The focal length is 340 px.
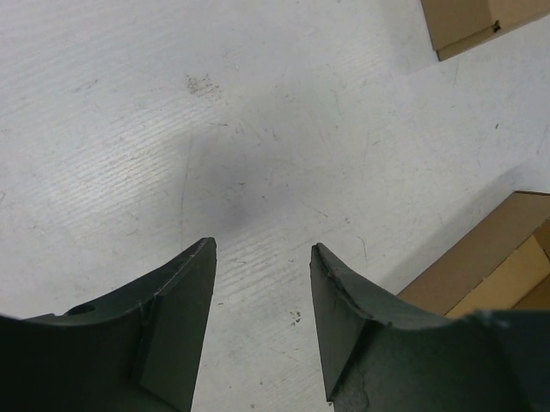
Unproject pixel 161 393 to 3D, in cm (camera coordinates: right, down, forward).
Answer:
(-2.8, 4.5, 8.3)

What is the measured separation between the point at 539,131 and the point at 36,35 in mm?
362

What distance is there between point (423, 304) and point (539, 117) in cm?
18.2

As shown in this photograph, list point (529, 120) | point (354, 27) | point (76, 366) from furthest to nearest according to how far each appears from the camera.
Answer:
1. point (529, 120)
2. point (354, 27)
3. point (76, 366)

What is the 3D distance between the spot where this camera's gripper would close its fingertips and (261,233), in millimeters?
85

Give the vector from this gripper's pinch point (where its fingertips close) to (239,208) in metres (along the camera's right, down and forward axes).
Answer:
(-0.018, -0.018, 0.079)

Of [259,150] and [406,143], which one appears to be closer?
[259,150]

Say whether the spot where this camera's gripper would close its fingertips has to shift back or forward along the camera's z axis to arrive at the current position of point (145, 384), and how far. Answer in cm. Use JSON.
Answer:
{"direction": "back", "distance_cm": 7.6}

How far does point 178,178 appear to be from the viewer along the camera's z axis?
0.22m

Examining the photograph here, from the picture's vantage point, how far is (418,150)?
0.825 feet

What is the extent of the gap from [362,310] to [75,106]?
201mm

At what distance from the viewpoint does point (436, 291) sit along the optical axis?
0.24 metres

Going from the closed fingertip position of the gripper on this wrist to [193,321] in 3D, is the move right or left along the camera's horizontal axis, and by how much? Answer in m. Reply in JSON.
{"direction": "left", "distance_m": 0.022}

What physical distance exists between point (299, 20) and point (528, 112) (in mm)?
200

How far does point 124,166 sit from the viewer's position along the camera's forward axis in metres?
0.21

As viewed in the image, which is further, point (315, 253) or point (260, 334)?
point (260, 334)

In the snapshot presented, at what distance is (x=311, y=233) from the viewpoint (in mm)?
243

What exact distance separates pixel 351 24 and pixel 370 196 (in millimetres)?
119

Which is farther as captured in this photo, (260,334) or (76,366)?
(260,334)

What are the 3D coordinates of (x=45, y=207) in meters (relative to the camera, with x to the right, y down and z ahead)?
(-0.137, -0.002, 0.202)

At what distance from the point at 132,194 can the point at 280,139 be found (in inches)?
4.01

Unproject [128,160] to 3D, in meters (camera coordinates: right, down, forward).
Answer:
(-0.090, -0.031, 0.208)

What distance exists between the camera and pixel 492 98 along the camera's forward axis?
25.9 centimetres

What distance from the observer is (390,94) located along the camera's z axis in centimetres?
24.0

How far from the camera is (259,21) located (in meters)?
0.21

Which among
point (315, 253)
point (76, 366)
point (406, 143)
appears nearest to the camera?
point (76, 366)

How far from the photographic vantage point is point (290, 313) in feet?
0.82
